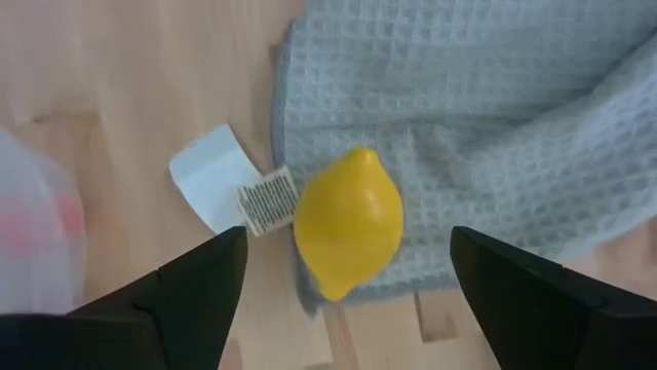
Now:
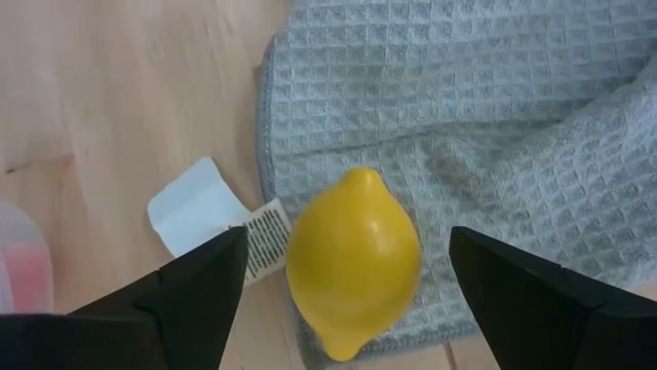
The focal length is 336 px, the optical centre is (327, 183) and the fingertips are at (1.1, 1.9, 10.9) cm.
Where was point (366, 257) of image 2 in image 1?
[361, 224]
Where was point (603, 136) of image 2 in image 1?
[558, 138]
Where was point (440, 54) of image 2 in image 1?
[438, 55]
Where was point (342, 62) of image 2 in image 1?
[352, 52]
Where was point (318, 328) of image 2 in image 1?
[317, 273]
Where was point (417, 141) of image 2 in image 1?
[409, 126]
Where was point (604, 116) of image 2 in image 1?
[561, 122]
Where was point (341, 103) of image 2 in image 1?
[348, 87]
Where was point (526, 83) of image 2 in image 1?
[506, 86]
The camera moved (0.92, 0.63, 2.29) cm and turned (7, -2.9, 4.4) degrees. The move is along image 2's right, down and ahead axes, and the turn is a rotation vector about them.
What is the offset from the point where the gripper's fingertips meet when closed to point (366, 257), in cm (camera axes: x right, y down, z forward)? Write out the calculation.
Match in image 1: (361, 224)
Lens distortion: small
Without the rotation = (361, 224) rotated by (-7, 2.9, -4.4) degrees = (384, 263)
Parallax in x = 384 - 366 = 18 px
Pixels from centre = 384 - 327 = 57 px
Depth = (focal length * move right - pixels from centre * move ahead) / parallax = (336 * 0.92 - 57 * 2.29) / 18 = (309.12 - 130.53) / 18 = 178.59 / 18 = 9.9 cm
Right of the camera = (x - centre x) * depth / focal length = (366 - 327) * 9.9 / 336 = 1.1 cm
Down from the camera = (y - centre y) * depth / focal length = (257 - 183) * 9.9 / 336 = 2.2 cm
Offset = (right, down, depth) - fingertips = (1.1, 2.2, 9.9) - (1.1, 1.9, 10.9) = (0.0, 0.3, -1.0) cm
Between the fingers? yes
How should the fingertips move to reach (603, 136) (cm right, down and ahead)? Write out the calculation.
Match in image 1: (558, 138)
Lens distortion: small
Without the rotation = (558, 138) rotated by (-7, 2.9, -4.4) degrees = (578, 160)
Parallax in x = 578 - 603 = -25 px
Pixels from centre = 578 - 327 = 251 px
Depth = (focal length * move right - pixels from centre * move ahead) / parallax = (336 * 0.92 - 251 * 2.29) / (-25) = (309.12 - 574.79) / (-25) = -265.67 / (-25) = 10.6 cm
Right of the camera = (x - centre x) * depth / focal length = (603 - 327) * 10.6 / 336 = 8.7 cm
Down from the camera = (y - centre y) * depth / focal length = (136 - 183) * 10.6 / 336 = -1.5 cm
Offset = (right, down, depth) - fingertips = (8.7, -1.5, 10.6) - (1.1, 1.9, 10.9) = (7.6, -3.4, -0.3) cm
Between the fingers? no
